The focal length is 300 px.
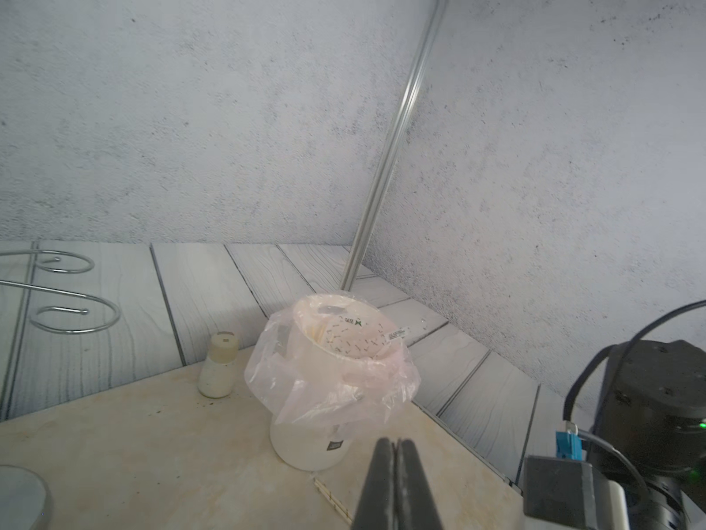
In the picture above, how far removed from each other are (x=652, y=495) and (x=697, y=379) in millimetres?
74

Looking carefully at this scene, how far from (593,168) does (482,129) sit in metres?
0.245

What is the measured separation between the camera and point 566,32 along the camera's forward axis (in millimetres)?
558

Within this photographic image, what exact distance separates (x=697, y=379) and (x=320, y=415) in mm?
373

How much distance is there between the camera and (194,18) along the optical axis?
0.447 meters

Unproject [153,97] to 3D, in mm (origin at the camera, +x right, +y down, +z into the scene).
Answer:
(-269, -213, 454)

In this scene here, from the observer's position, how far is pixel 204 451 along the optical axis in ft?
1.615

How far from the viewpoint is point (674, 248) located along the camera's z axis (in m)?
0.468

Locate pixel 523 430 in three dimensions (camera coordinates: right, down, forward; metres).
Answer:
(0.405, 0.366, 0.639)

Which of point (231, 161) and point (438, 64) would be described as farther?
point (438, 64)

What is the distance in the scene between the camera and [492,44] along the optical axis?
25.59 inches

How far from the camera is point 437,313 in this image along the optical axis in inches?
30.33

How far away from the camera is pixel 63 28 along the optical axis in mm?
378

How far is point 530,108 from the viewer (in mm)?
608

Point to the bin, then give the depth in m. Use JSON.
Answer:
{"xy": [306, 441], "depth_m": 0.479}

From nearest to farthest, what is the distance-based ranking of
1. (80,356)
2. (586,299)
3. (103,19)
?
(103,19)
(80,356)
(586,299)

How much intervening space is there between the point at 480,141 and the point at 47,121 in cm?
72.3

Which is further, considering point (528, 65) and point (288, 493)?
point (528, 65)
